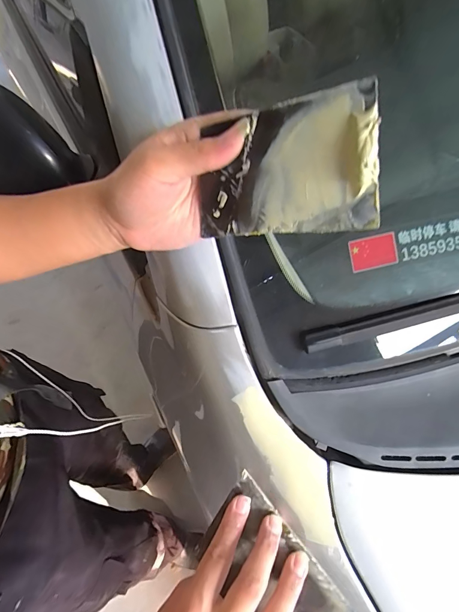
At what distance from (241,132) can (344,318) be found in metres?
0.18

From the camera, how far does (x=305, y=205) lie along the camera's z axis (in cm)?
21.3

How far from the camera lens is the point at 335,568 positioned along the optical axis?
272 mm

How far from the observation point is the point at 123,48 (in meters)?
0.28

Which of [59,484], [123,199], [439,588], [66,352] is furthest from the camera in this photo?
[66,352]

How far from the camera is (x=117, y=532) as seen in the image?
60.4 centimetres

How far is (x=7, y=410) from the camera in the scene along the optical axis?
43.5cm

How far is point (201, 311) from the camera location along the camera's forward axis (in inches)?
11.84

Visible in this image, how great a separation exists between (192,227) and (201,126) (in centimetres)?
7.1

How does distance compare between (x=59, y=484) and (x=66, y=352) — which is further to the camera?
(x=66, y=352)

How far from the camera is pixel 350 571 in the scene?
0.883ft

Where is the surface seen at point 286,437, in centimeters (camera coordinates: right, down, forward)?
(4.9, 11.4, 29.2)

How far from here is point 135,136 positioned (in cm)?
30.2

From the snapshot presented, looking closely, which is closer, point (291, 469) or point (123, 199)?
point (123, 199)

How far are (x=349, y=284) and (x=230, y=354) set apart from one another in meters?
0.12

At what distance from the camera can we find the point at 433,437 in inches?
11.13

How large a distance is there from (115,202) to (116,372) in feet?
3.95

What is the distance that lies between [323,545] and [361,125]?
12.11 inches

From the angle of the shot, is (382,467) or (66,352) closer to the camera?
(382,467)

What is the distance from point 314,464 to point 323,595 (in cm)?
10.1

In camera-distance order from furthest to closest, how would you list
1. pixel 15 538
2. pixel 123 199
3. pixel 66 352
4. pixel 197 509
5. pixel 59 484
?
1. pixel 66 352
2. pixel 197 509
3. pixel 59 484
4. pixel 15 538
5. pixel 123 199

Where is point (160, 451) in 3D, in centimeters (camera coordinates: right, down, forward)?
(-23.0, 48.4, 111.9)

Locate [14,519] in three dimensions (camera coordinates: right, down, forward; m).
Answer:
(-0.274, 0.272, 0.430)
